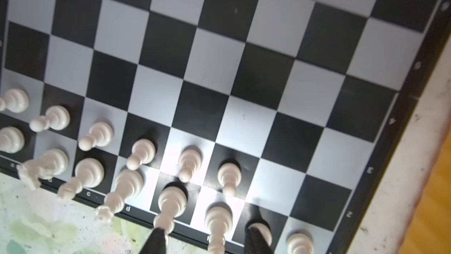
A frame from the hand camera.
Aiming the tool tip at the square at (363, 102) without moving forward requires 99 mm right and 21 mm up.
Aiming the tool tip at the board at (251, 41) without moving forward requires 30 mm right and 52 mm up.
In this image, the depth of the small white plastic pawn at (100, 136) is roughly 161 mm.
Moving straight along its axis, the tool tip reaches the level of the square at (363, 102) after 70 mm.
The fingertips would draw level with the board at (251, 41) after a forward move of 87 mm.
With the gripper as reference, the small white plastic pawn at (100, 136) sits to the left.
